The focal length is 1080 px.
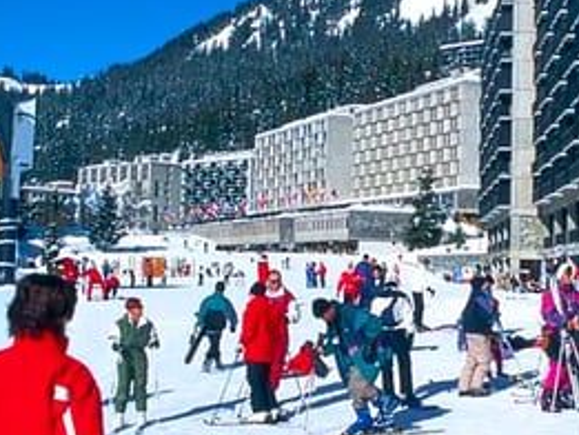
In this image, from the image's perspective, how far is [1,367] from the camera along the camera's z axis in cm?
421

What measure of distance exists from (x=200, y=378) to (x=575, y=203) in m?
42.1

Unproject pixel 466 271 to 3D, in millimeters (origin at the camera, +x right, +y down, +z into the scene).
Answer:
(11232, 3435, 67449)

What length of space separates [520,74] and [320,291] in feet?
118

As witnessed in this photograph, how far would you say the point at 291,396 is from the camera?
16.1m

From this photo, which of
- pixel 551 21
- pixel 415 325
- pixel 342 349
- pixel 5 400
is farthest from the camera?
pixel 551 21

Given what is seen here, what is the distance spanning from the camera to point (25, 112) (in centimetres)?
3806

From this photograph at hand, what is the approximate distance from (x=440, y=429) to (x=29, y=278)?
8950 mm

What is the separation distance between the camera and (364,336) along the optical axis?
12.1 meters

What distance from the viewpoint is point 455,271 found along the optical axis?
7155 centimetres

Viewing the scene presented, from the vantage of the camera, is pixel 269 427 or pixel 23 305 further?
pixel 269 427

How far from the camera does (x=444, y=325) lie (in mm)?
29062

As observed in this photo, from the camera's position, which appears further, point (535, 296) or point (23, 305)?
point (535, 296)

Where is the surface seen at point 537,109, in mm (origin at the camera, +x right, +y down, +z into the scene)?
(17516, -7582, 74562)

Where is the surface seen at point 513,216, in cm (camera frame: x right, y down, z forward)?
(1611, -7, 7633)

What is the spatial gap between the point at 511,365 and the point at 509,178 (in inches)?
2341

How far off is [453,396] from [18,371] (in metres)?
12.1

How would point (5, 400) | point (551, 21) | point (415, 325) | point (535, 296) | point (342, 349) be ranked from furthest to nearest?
point (551, 21) > point (535, 296) > point (415, 325) > point (342, 349) > point (5, 400)

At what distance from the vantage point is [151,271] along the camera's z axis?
226 ft

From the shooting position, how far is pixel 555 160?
62706 millimetres

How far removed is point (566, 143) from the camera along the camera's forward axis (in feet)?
190

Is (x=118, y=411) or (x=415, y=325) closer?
(x=118, y=411)

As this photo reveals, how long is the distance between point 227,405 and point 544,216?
5632cm
